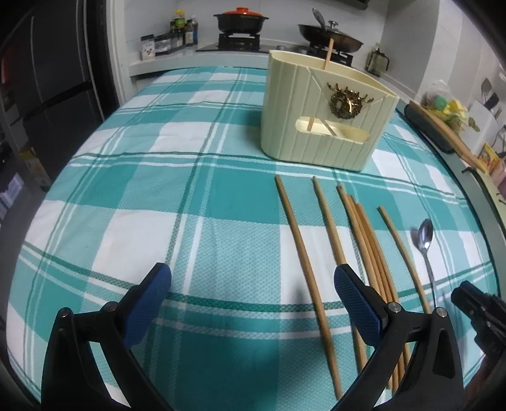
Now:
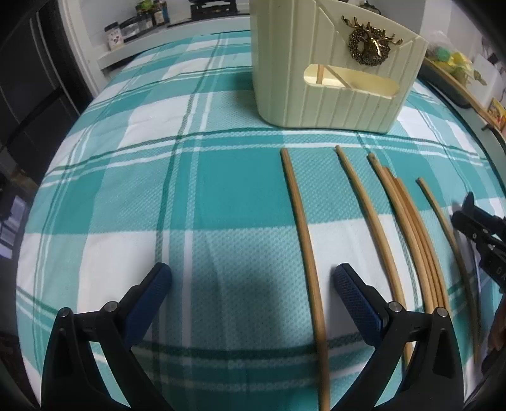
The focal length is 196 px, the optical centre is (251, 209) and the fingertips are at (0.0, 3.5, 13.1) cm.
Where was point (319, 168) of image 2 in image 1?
[297, 191]
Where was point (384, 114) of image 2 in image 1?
[356, 156]
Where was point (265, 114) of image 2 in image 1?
[265, 149]
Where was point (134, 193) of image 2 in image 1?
[162, 186]
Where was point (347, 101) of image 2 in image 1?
[326, 145]
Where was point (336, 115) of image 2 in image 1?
[317, 155]
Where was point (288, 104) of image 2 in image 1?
[282, 143]
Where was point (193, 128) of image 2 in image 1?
[212, 149]
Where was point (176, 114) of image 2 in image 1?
[199, 136]
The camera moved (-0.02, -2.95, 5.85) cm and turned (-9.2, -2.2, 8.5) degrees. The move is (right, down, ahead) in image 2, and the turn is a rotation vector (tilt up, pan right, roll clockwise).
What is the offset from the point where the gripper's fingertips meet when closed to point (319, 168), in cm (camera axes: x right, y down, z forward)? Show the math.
In image 1: (297, 191)
Lens distortion: too large to triangulate
Depth ~ 14.3 cm
Right of the camera ~ 5.3 cm
Down from the camera ~ -3.1 cm
Offset = (right, down, depth) - fingertips = (5.3, -3.1, 14.3) - (0.0, 3.5, 13.1) = (5.3, -6.6, 1.2) cm
Between the fingers? no
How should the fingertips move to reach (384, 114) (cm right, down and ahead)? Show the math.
In image 1: (356, 156)
Lens distortion: too large to triangulate
Depth ~ 14.5 cm
Right of the camera ~ 13.3 cm
Down from the camera ~ -9.4 cm
Offset = (right, down, depth) - fingertips = (13.3, -9.4, 14.5) - (0.0, 3.5, 13.1) = (13.3, -12.9, 1.4) cm
Between the fingers? no
